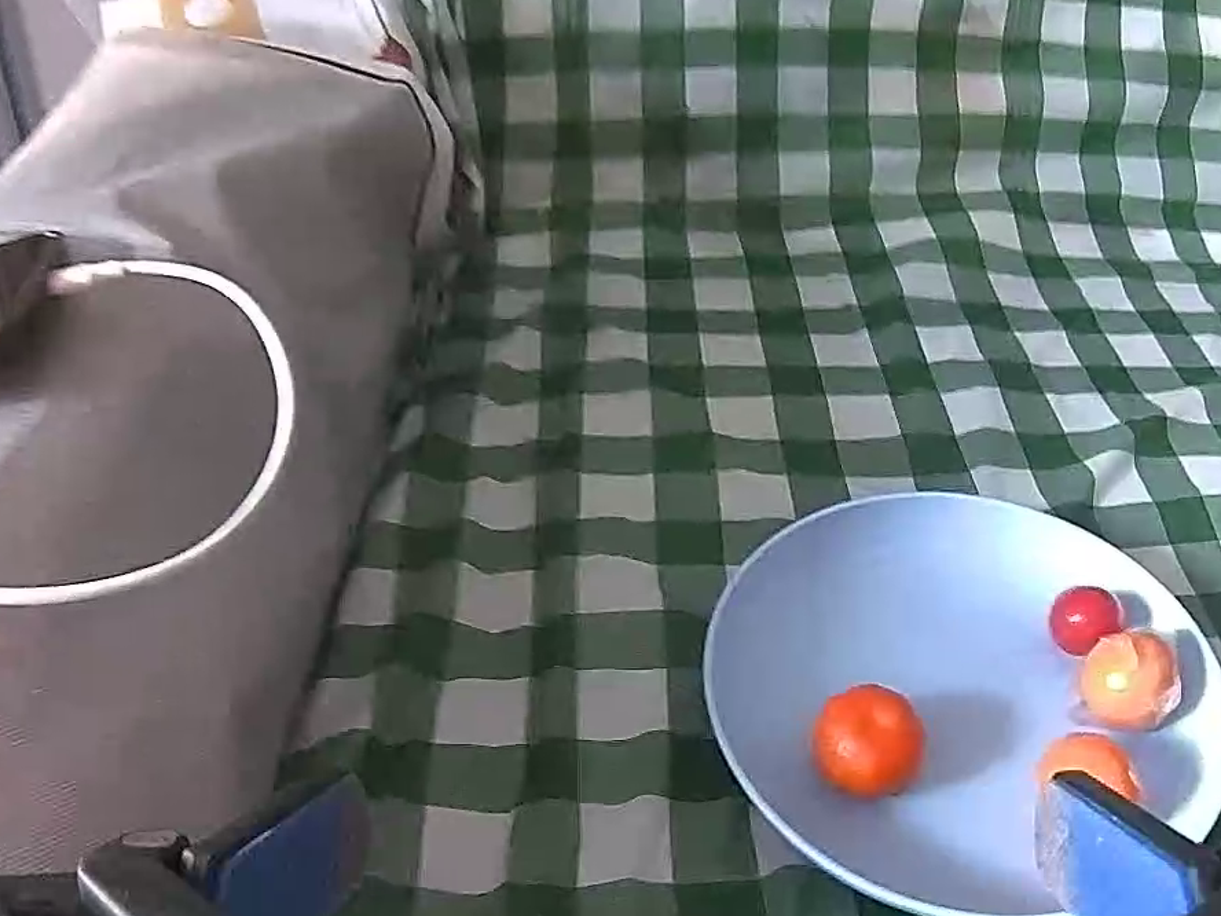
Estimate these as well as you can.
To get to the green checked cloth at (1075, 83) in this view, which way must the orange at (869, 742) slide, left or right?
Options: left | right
right
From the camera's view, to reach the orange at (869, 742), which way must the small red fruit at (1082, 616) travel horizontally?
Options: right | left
left
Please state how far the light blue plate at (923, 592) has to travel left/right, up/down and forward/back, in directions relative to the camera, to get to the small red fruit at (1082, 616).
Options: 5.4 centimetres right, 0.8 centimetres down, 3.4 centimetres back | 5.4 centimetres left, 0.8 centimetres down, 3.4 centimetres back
5.4 centimetres right, 0.8 centimetres down, 3.4 centimetres back
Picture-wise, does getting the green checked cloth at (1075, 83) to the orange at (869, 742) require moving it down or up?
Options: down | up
down
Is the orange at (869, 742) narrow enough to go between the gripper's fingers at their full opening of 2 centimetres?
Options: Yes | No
No
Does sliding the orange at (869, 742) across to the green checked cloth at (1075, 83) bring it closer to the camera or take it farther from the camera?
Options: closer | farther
farther
